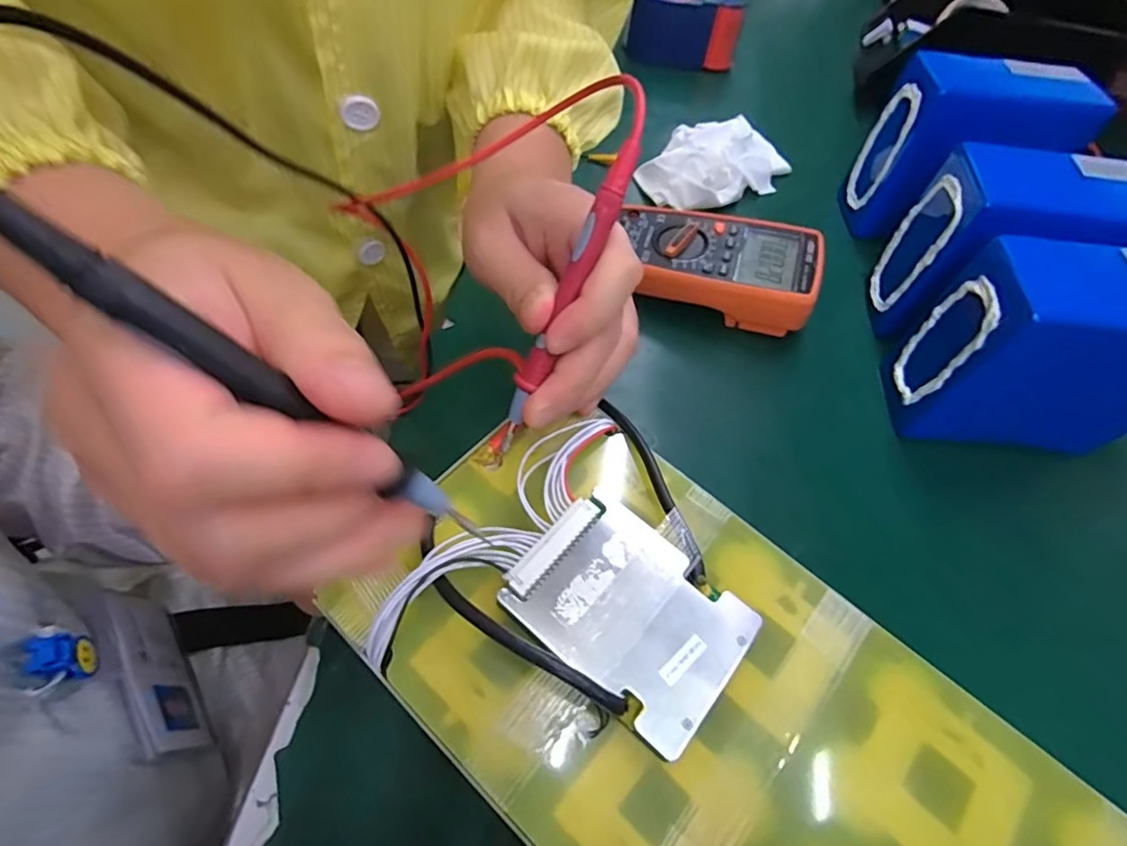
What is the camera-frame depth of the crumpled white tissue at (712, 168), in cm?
58.3
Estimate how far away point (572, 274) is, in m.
0.216
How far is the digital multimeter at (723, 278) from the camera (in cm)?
49.0
